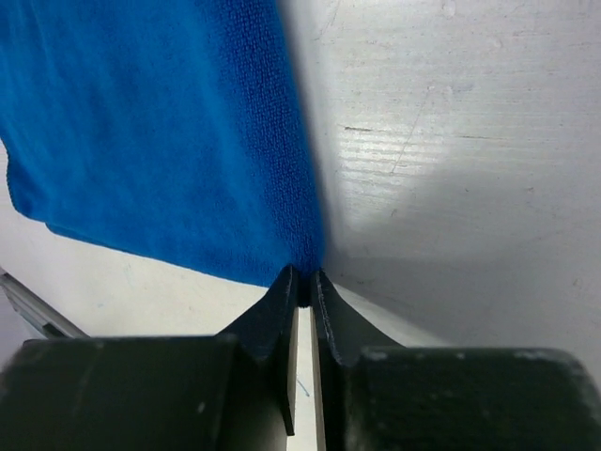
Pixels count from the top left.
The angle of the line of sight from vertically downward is 46 degrees.
